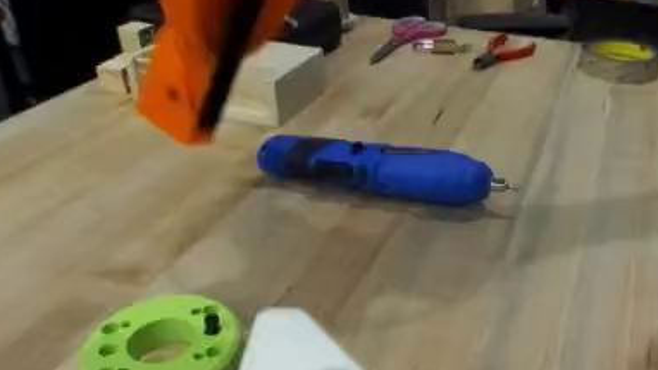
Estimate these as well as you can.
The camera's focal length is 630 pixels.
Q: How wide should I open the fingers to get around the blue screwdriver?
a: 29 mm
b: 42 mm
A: b
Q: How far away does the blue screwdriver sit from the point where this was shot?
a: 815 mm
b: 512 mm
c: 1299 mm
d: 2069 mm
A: b
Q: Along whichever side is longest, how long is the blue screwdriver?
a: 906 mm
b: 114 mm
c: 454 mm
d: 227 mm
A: d
